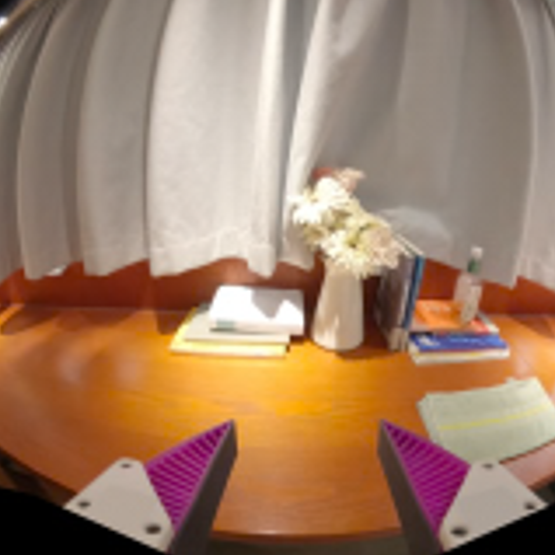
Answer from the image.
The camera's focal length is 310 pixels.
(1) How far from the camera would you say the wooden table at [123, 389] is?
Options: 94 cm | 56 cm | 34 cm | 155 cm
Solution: 56 cm
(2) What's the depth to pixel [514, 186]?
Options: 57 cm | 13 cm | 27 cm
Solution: 57 cm
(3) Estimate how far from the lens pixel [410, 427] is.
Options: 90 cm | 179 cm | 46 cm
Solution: 46 cm
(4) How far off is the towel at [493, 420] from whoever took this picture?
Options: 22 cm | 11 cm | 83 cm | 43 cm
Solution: 43 cm
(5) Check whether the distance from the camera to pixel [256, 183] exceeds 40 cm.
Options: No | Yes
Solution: Yes
